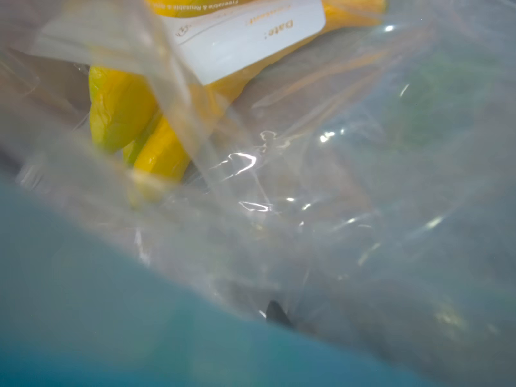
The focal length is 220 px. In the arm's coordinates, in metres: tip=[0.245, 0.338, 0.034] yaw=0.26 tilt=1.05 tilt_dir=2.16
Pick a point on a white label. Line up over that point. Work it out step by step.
White label: pixel (222, 41)
Where the gripper would land: (251, 313)
Error right in the image ≈ 0.015 m (as if seen from straight overhead; perspective puts the point's pixel left of the landing spot)
Error up in the image ≈ 0.119 m
Image right, in the arm's axes = (cos(yaw), sin(yaw)) = (cos(0.26), sin(0.26)) = (0.966, 0.257)
Image up, in the arm's axes = (-sin(yaw), cos(yaw)) = (-0.257, 0.966)
Move = error right × image right + error up × image up = 0.015 × (0.966, 0.257) + 0.119 × (-0.257, 0.966) = (-0.016, 0.119) m
Target = tip + move = (0.245, 0.338) + (-0.016, 0.119) = (0.229, 0.457) m
Length of the move = √((-0.016)² + 0.119²) = 0.120 m
Lined up already (within 0.02 m)? 0.120 ≥ 0.02, so no
